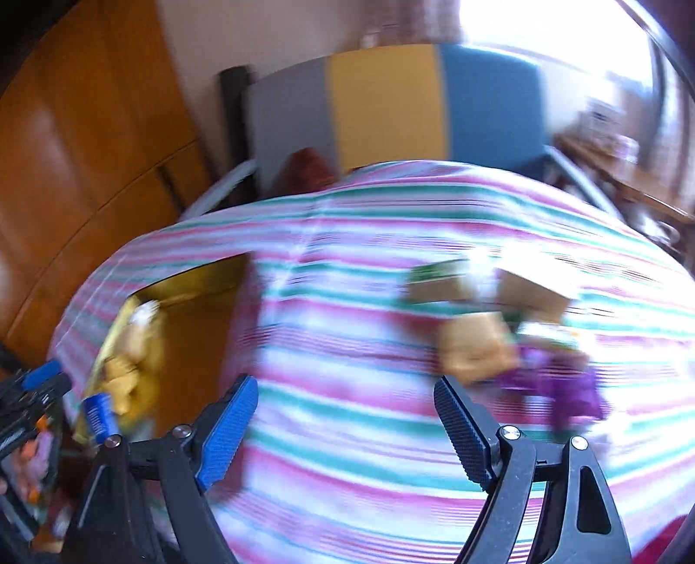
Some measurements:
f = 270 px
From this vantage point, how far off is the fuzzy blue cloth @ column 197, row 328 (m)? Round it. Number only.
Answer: Fuzzy blue cloth not found.
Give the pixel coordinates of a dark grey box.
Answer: No dark grey box visible.
what's the real distance the spot at column 147, row 287 to the spot at column 397, row 308
Use m. Round it. Number only.
Answer: 0.39
Looking at this photo, would you say the spot at column 124, row 374 is nearer to the camera than the tan block @ column 474, row 352? Return a boolean.
Answer: False
Work out how far the spot at column 394, row 493 is from the camera's viewpoint. Use m. Round it. Number only.
Answer: 0.17
Give the pixel coordinates of any box.
Answer: column 191, row 330
